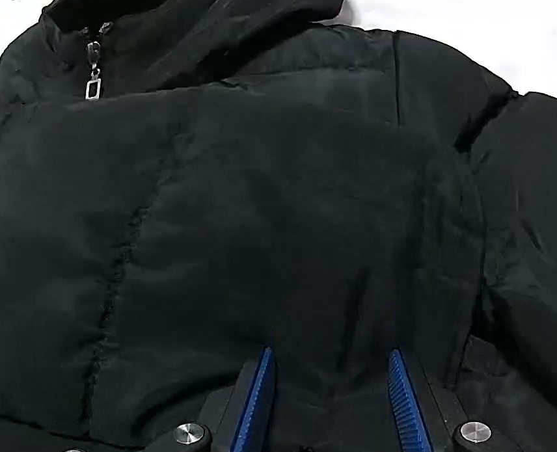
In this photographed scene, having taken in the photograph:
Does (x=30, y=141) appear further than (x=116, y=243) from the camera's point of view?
Yes

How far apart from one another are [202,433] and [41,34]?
299mm

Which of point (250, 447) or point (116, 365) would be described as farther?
point (116, 365)

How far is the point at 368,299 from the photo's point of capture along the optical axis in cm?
10.4

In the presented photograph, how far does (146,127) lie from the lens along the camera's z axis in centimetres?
13.8

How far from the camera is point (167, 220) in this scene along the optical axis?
0.121 meters

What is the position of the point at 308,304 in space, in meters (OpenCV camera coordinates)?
(0.008, 0.021, 0.106)

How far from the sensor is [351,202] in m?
0.117

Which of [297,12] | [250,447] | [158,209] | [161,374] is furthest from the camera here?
[297,12]

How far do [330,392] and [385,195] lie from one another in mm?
60

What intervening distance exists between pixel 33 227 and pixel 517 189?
16.6cm

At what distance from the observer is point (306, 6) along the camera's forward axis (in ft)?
0.618

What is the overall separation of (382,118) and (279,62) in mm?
65

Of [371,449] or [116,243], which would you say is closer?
[371,449]

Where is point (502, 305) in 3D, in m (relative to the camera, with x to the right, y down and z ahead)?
(0.060, 0.021, 0.095)

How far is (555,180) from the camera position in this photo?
113mm

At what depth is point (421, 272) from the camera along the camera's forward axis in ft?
0.348

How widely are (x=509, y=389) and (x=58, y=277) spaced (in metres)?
0.143

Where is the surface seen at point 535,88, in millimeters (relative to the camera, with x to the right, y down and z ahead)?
(142, -82, 184)

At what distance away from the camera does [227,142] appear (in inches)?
5.24

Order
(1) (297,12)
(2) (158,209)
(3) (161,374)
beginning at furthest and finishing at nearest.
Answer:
(1) (297,12) > (2) (158,209) > (3) (161,374)

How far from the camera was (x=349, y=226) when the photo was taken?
0.113 meters

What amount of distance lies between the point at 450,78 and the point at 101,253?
0.515ft
